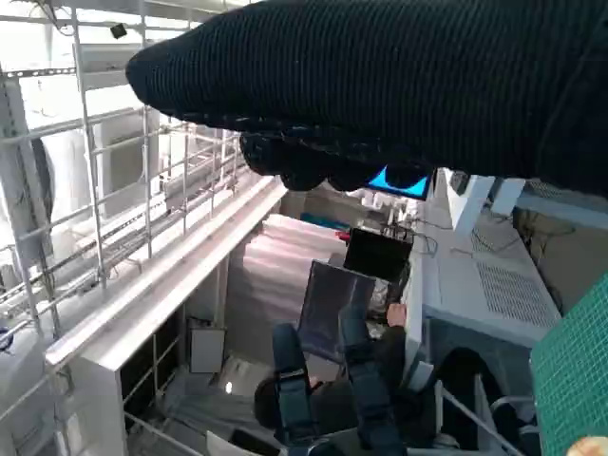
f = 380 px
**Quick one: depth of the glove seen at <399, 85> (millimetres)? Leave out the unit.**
58

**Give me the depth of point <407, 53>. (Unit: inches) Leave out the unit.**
2.3

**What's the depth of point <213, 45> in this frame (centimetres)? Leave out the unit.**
6.7

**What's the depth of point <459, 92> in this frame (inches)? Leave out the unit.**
2.2

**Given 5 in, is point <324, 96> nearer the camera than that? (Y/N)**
Y

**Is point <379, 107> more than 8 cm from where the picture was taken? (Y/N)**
N

